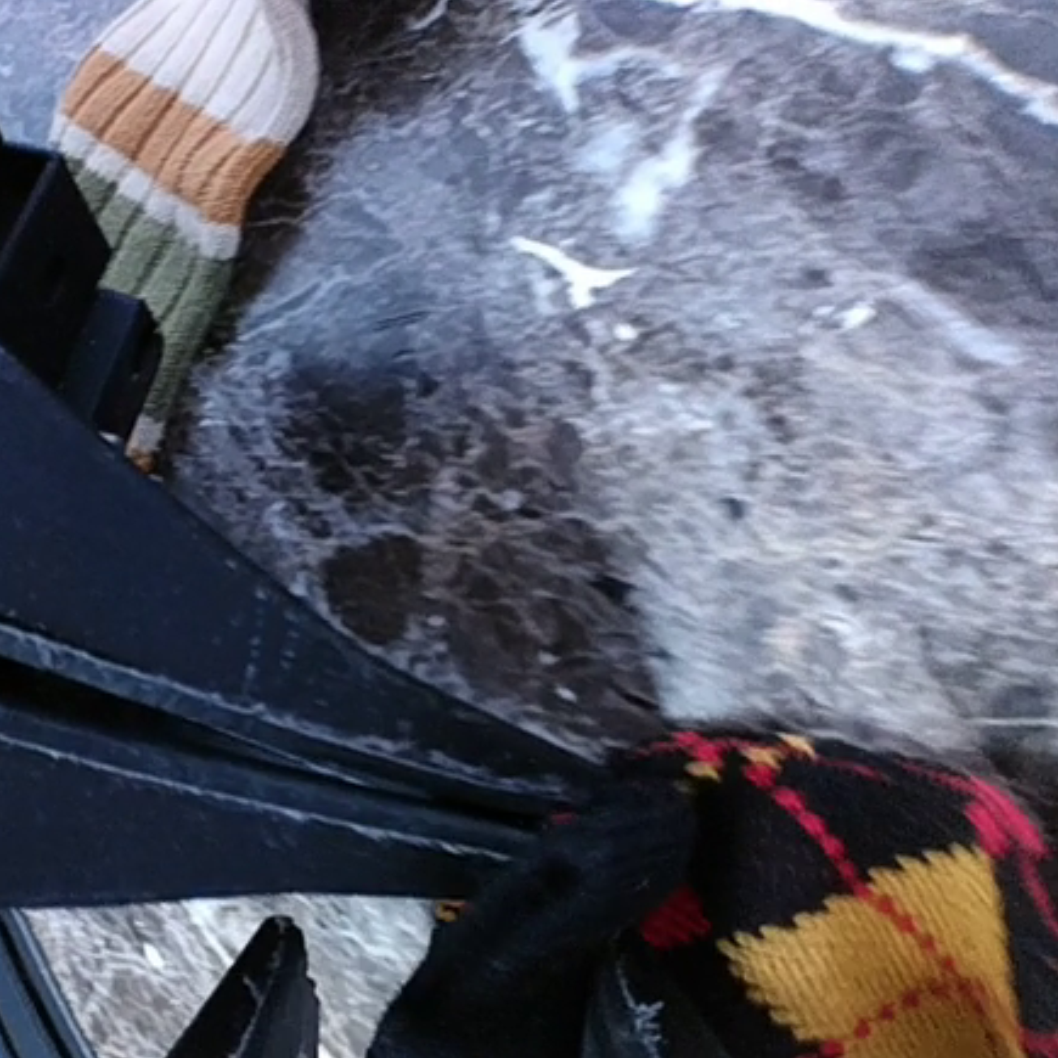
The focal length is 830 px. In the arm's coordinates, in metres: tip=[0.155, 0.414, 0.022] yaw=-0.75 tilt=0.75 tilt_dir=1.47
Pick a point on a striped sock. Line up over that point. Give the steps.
Striped sock: pixel (190, 96)
Where the gripper would land: (447, 993)
Offset right in the picture ≈ -0.056 m
Offset up in the picture ≈ 0.150 m
Picture right, in the arm's axes = (cos(yaw), sin(yaw)) = (cos(-0.75), sin(-0.75)) = (0.732, -0.682)
Picture up, in the arm's axes = (-sin(yaw), cos(yaw)) = (0.682, 0.732)
Move = offset right × picture right + offset up × picture up = -0.056 × (0.732, -0.682) + 0.150 × (0.682, 0.732) = (0.061, 0.148) m
Goal = tip + move = (0.155, 0.414) + (0.061, 0.148) = (0.216, 0.562) m
Distance to move = √(0.061² + 0.148²) = 0.160 m
Lined up before moving (within 0.02 m)? 0.160 ≥ 0.02, so no
